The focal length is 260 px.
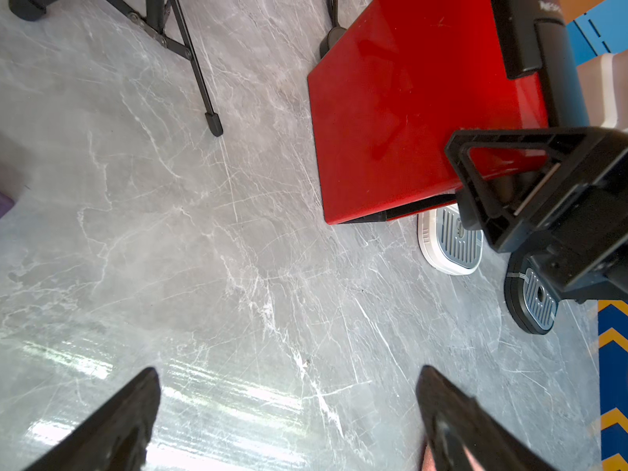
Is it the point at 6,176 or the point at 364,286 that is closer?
the point at 6,176

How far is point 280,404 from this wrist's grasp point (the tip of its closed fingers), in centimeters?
19.4

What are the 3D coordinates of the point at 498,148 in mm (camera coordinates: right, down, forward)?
(115, -51, 177)

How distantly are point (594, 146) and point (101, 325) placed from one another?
0.319 m

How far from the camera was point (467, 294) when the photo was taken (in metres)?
0.432

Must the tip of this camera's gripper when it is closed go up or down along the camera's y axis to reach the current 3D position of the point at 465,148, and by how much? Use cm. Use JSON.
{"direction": "up", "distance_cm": 10.3}

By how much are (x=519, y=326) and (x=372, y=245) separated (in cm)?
34.1

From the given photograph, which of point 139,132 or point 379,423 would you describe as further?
point 379,423

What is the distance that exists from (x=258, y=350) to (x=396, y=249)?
0.713ft

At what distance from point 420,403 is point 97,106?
0.296m

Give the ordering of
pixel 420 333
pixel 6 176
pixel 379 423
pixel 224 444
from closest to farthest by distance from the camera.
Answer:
pixel 6 176
pixel 224 444
pixel 379 423
pixel 420 333

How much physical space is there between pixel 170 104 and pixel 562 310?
76.6 cm

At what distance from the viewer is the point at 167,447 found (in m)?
0.204

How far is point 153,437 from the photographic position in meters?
0.200

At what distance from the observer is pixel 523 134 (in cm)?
15.7

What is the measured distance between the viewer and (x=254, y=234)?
26.5 centimetres

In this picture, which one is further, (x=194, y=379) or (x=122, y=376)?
(x=194, y=379)

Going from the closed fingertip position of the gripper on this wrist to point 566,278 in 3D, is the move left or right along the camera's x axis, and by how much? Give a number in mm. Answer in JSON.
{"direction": "right", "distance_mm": 131}

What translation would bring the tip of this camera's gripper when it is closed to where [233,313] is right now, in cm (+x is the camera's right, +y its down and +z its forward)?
(-6.9, 2.0, 14.9)

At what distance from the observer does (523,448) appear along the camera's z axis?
6.8cm

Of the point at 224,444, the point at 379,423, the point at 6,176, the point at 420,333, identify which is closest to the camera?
the point at 6,176

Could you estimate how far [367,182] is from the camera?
10.22 inches

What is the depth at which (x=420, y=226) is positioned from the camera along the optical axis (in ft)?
1.279

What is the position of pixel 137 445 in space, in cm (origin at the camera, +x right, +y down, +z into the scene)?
(-5.4, 6.0, 7.6)

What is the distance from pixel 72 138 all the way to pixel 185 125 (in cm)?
9.0

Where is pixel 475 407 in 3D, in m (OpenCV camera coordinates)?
(0.046, 0.046, 0.080)

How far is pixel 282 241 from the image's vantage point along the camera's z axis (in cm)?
28.0
